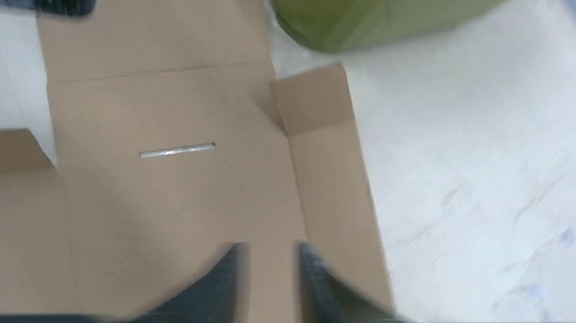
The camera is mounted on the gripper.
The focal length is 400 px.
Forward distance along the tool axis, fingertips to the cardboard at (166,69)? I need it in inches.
about 8.3 inches
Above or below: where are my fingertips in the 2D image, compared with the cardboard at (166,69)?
below
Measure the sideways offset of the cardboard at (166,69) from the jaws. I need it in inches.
left: 3.4 inches
